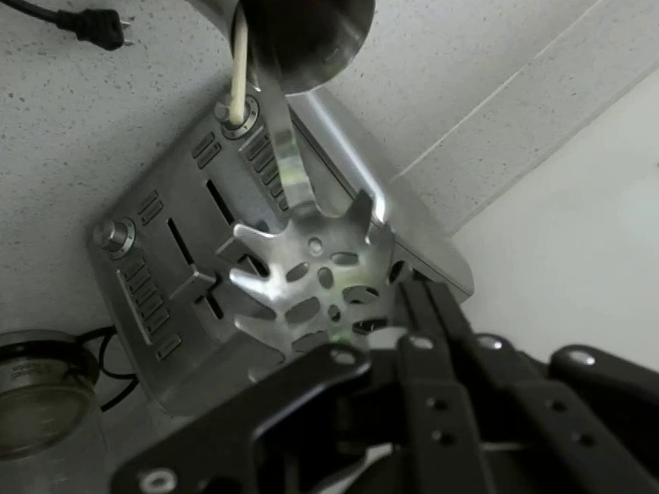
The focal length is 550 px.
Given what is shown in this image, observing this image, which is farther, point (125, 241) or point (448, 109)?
point (448, 109)

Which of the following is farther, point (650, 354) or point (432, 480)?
point (650, 354)

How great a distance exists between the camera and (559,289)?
0.58m

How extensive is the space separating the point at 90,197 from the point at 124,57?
132 millimetres

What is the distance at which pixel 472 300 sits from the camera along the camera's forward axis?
0.62m

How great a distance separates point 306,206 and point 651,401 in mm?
120

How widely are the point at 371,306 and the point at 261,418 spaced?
85 mm

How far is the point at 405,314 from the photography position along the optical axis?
148 millimetres

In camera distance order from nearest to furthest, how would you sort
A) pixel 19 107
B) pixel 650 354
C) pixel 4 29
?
pixel 4 29, pixel 19 107, pixel 650 354

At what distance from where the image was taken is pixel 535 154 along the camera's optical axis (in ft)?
2.04

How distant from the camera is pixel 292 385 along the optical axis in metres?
0.11

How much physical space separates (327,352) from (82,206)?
42.3cm

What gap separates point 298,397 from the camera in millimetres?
104

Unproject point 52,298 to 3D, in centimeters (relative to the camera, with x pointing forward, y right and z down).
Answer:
(53.8, -27.2, 5.1)

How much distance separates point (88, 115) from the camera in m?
0.42

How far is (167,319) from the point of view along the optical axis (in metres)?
0.42

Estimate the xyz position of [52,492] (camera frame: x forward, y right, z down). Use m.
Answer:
(0.516, -0.262, 0.233)

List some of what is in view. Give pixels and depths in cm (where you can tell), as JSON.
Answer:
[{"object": "thin wooden stick", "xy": [240, 81]}, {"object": "pasta server", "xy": [305, 228], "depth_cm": 19.1}]
